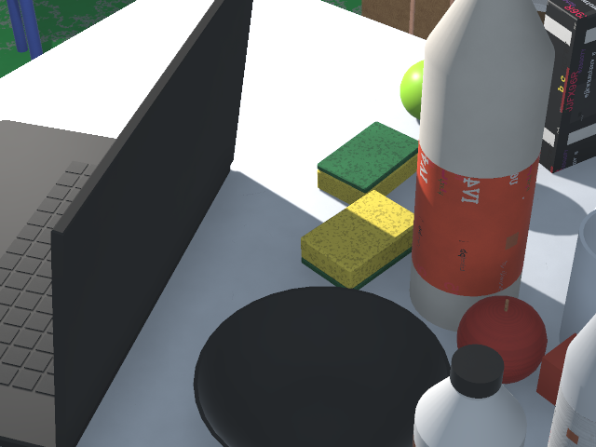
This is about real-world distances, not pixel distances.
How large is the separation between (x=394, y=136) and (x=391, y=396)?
0.295 metres

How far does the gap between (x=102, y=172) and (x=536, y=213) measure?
1.486ft

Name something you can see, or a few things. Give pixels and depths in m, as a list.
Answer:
- sponge (369, 164): 1.002 m
- bowl (317, 371): 0.848 m

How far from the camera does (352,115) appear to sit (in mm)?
1109

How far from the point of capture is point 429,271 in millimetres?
859

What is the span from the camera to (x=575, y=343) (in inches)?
26.37

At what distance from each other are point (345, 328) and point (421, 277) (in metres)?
0.073

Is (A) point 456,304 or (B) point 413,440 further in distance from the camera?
(A) point 456,304

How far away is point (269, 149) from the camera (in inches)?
42.08

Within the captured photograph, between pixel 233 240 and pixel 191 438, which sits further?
pixel 233 240

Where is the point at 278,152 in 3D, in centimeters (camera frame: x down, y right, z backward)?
(-6.8, -1.8, -106.5)

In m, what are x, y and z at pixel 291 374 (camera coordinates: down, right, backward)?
(0.114, -0.005, -0.845)

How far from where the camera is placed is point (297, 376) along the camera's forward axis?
84.4cm

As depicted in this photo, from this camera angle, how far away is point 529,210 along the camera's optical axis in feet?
2.720

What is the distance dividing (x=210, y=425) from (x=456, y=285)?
22.2 cm

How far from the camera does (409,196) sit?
1011mm

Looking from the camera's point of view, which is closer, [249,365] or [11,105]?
[249,365]

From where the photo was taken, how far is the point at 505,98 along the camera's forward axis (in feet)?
2.419
